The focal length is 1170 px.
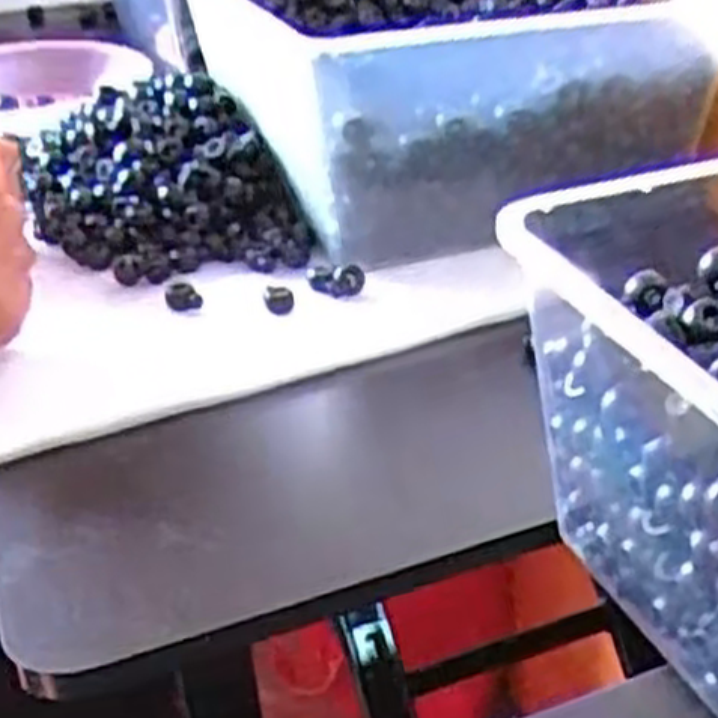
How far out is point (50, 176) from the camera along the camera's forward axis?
0.823 m

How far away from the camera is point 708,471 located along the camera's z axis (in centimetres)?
36.2

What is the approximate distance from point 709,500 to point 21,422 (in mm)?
368

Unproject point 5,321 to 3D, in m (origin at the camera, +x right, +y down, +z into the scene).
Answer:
(-0.184, -0.018, 0.630)

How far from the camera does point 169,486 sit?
1.814 ft

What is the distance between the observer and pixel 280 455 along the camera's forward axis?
56.7 centimetres

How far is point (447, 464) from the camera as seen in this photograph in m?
0.558

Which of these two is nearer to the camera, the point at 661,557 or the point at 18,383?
the point at 661,557

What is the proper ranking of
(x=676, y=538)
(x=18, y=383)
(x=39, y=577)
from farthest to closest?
(x=18, y=383)
(x=39, y=577)
(x=676, y=538)

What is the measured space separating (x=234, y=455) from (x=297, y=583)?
10.4cm

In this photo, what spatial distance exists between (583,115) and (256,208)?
208 millimetres

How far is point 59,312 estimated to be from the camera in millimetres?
687

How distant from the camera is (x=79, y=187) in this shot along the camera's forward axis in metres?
0.784

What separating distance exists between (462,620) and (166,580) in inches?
13.37

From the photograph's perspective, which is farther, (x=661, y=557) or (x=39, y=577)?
(x=39, y=577)

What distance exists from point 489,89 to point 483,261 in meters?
0.106

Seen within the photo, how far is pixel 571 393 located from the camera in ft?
1.455

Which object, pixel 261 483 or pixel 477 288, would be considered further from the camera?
pixel 477 288

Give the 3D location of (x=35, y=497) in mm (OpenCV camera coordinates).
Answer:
(-150, 65, 554)

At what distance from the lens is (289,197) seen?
0.741 m

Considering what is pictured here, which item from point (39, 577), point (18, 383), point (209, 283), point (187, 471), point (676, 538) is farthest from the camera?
point (209, 283)

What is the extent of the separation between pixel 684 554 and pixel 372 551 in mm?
150

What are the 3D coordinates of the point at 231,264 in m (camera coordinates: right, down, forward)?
(-0.078, -0.057, 0.734)
